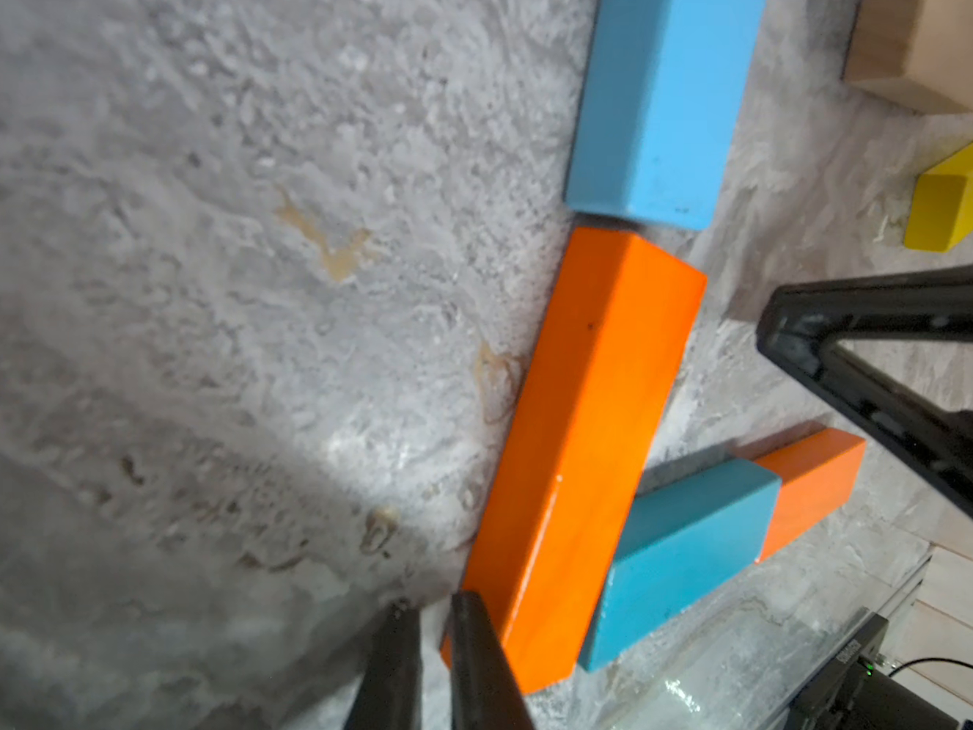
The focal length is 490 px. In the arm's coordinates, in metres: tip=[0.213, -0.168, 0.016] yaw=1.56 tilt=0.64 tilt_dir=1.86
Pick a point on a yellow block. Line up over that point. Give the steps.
Yellow block: at (963, 194)
Where the gripper would land: (426, 602)
Error right in the image ≈ 0.239 m
Error up in the image ≈ 0.069 m
Image right, in the arm's axes = (cos(yaw), sin(yaw)) = (cos(1.56), sin(1.56)) = (0.011, 1.000)
Image up, in the arm's axes = (-sin(yaw), cos(yaw)) = (-1.000, 0.011)
Move = error right × image right + error up × image up = 0.239 × (0.011, 1.000) + 0.069 × (-1.000, 0.011) = (-0.066, 0.240) m
Target = tip + move = (0.213, -0.168) + (-0.066, 0.240) = (0.147, 0.072) m
Distance to move = √((-0.066)² + 0.240²) = 0.249 m
Lined up already (within 0.02 m)? 0.249 ≥ 0.02, so no
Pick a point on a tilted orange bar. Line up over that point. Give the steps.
Tilted orange bar: at (582, 448)
Where the gripper would land: (426, 602)
Error right in the image ≈ 0.025 m
Error up in the image ≈ 0.030 m
Image right, in the arm's axes = (cos(yaw), sin(yaw)) = (cos(1.56), sin(1.56)) = (0.011, 1.000)
Image up, in the arm's axes = (-sin(yaw), cos(yaw)) = (-1.000, 0.011)
Move = error right × image right + error up × image up = 0.025 × (0.011, 1.000) + 0.030 × (-1.000, 0.011) = (-0.030, 0.025) m
Target = tip + move = (0.213, -0.168) + (-0.030, 0.025) = (0.183, -0.143) m
Distance to move = √((-0.030)² + 0.025²) = 0.039 m
Lined up already (within 0.02 m)? 0.039 ≥ 0.02, so no
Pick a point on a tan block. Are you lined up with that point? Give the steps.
Tan block: at (922, 29)
Where the gripper would land: (426, 602)
Error right in the image ≈ 0.145 m
Error up in the image ≈ 0.110 m
Image right, in the arm's axes = (cos(yaw), sin(yaw)) = (cos(1.56), sin(1.56)) = (0.011, 1.000)
Image up, in the arm's axes = (-sin(yaw), cos(yaw)) = (-1.000, 0.011)
Move = error right × image right + error up × image up = 0.145 × (0.011, 1.000) + 0.110 × (-1.000, 0.011) = (-0.108, 0.146) m
Target = tip + move = (0.213, -0.168) + (-0.108, 0.146) = (0.105, -0.022) m
Distance to move = √((-0.108)² + 0.146²) = 0.182 m
Lined up (within 0.02 m)? 0.182 ≥ 0.02, so no
